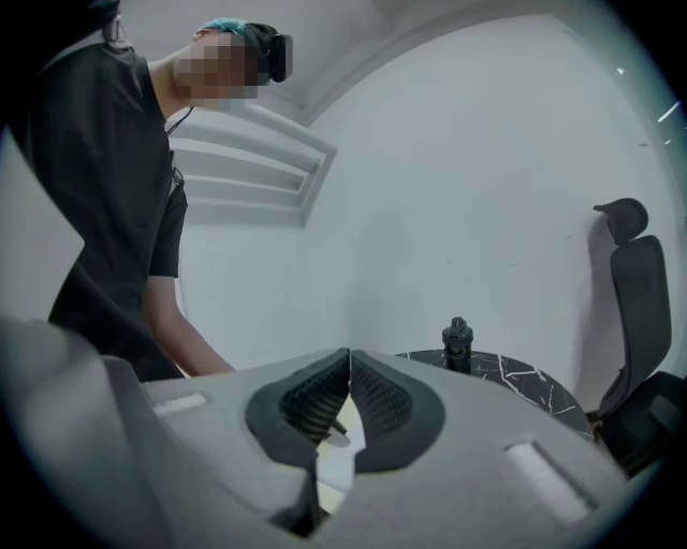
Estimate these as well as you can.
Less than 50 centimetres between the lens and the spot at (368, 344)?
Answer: No
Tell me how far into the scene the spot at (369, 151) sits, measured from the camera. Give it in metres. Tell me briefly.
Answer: Measured from the camera, the spot at (369, 151) is 0.895 metres away.
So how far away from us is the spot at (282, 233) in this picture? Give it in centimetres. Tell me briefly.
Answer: The distance between the lens and the spot at (282, 233) is 126.6 centimetres.
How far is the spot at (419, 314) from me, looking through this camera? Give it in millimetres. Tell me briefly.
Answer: Measured from the camera, the spot at (419, 314) is 790 millimetres away.
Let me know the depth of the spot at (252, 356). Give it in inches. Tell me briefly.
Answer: The camera is separated from the spot at (252, 356) by 36.7 inches.
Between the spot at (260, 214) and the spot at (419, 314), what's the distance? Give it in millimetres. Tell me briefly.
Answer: From the spot at (260, 214) to the spot at (419, 314) it is 1287 millimetres.
